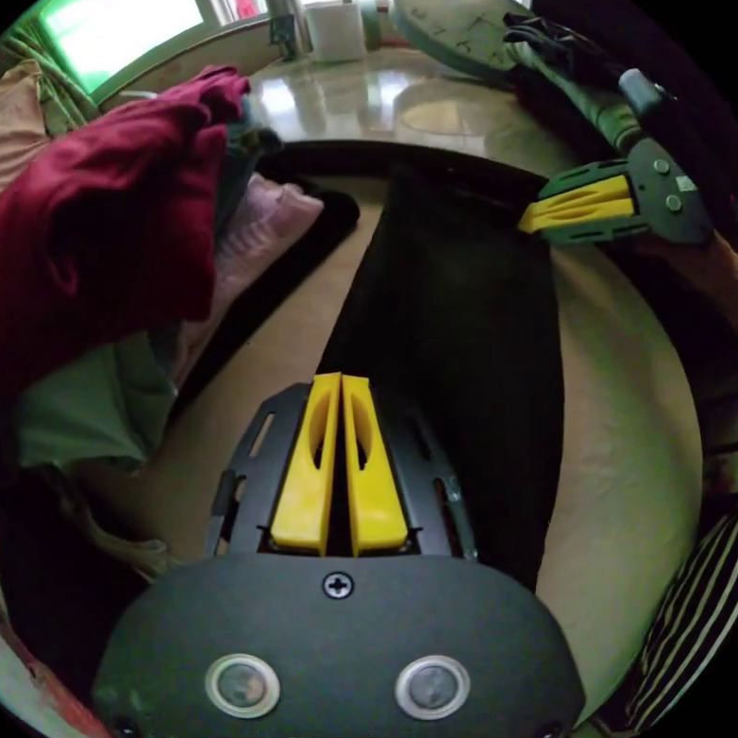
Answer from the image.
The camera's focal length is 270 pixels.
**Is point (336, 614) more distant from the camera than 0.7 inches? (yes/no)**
Yes.

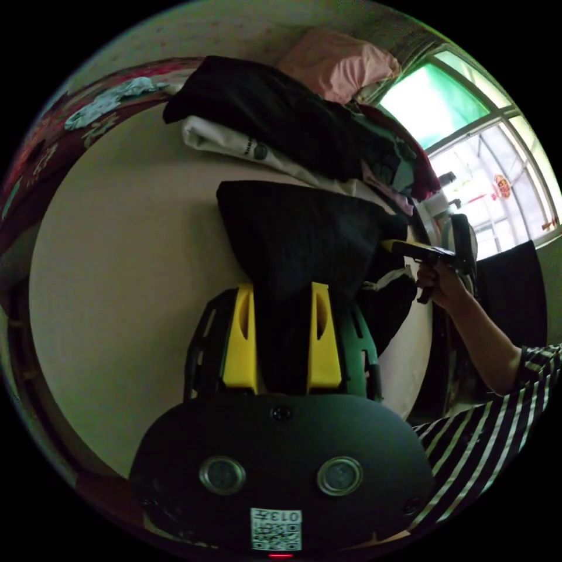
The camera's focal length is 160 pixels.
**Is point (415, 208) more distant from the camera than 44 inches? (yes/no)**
No.

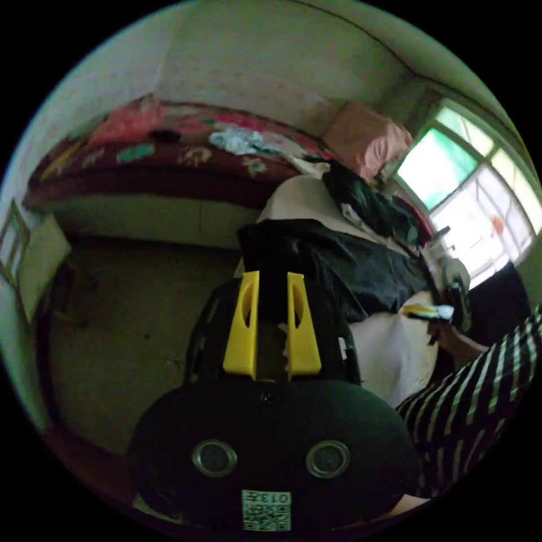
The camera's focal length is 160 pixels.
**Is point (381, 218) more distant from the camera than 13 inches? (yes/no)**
Yes.

